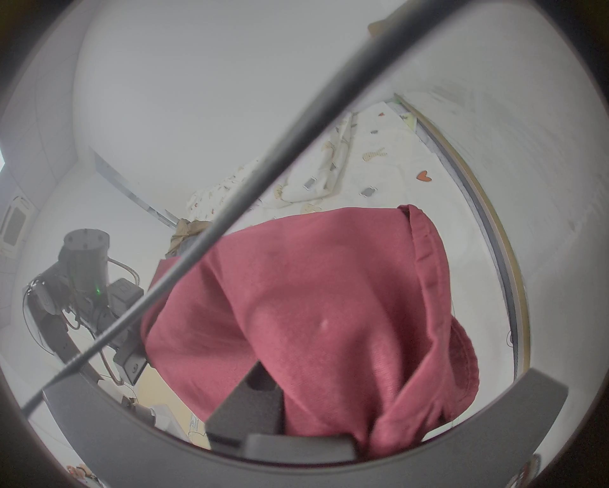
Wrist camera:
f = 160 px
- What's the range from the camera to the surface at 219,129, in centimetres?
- 94.7 cm
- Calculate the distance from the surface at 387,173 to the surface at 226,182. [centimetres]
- 118.1 cm
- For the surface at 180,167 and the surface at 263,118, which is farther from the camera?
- The surface at 180,167
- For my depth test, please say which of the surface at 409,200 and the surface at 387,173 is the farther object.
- The surface at 387,173
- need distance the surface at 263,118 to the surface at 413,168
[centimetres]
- 94.4 cm
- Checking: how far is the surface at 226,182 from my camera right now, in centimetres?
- 117.8 cm
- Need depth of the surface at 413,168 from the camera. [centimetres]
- 35.8 cm
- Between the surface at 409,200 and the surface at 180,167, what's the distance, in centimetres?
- 189.7 cm
